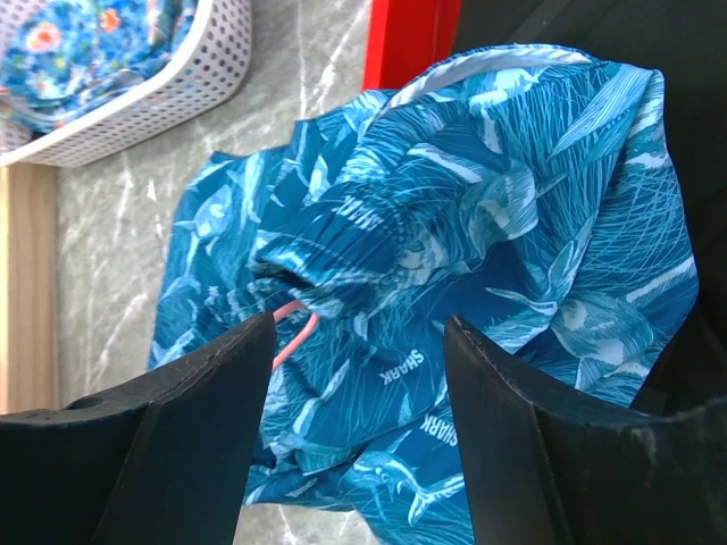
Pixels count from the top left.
To push the white basket at (206,70) out of the shot without it ever being centred, should the camera turn right or left? Answer: right
Is the white basket at (206,70) most distant from the left or right edge of the photo? Answer: right
